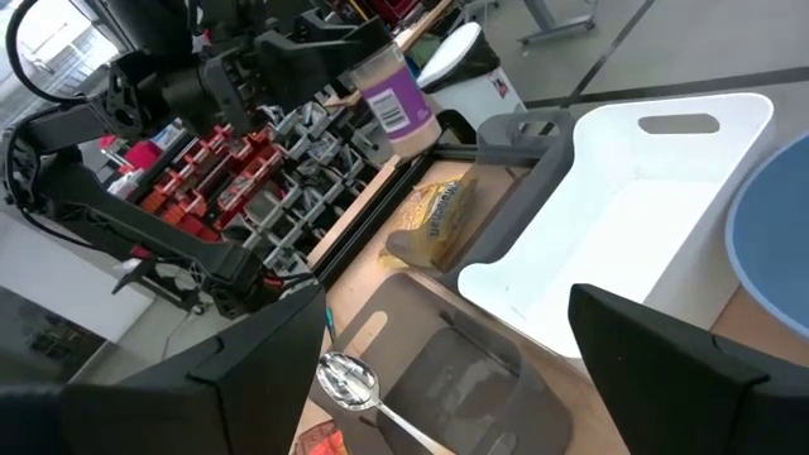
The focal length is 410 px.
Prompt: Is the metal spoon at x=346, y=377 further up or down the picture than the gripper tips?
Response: Down

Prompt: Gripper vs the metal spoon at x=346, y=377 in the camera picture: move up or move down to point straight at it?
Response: Down

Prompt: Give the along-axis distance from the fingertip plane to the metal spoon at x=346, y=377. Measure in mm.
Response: 193 mm

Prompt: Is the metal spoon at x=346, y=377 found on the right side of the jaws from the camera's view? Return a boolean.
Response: False

